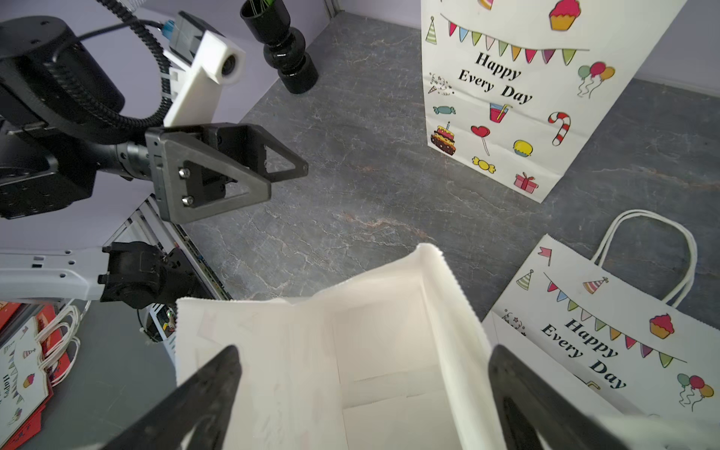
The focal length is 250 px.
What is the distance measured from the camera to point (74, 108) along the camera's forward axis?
182 mm

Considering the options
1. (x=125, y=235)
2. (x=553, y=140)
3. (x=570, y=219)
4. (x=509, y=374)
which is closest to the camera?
(x=509, y=374)

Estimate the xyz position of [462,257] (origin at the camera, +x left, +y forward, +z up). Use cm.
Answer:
(-15.5, 38.6, -5.5)

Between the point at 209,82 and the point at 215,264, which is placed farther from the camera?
the point at 215,264

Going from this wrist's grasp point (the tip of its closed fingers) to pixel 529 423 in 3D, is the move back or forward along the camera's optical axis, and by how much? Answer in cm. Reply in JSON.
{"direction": "back", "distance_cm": 1.8}

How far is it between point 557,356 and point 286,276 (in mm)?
411

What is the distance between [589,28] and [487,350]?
238 millimetres

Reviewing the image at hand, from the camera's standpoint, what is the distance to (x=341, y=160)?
20.74 inches

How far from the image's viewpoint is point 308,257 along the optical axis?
1.513 ft

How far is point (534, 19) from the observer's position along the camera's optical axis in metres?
0.214

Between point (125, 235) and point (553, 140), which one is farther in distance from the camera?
point (125, 235)

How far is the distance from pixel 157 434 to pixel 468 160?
1.509 ft

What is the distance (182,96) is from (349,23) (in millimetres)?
684

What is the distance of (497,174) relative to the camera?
0.404 metres

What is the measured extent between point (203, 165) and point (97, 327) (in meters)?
0.617

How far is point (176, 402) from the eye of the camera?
0.219 feet

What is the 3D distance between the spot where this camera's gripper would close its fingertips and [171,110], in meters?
0.213

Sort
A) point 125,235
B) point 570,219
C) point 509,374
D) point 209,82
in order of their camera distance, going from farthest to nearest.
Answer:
point 125,235 → point 570,219 → point 209,82 → point 509,374

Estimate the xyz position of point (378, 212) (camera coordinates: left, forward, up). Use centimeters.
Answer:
(-3.1, 45.6, 1.1)

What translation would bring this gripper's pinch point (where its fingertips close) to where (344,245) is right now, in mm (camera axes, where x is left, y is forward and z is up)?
(32, 356, 7)

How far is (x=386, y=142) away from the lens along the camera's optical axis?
1.683ft

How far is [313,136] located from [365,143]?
13.3 cm

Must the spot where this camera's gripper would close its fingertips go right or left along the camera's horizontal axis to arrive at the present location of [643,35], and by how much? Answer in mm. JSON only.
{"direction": "right", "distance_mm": 193}

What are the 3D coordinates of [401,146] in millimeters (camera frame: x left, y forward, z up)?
(-79, 497, 133)

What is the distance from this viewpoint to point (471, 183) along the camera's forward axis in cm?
42.7

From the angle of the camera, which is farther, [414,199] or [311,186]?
[311,186]

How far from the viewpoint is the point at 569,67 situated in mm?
222
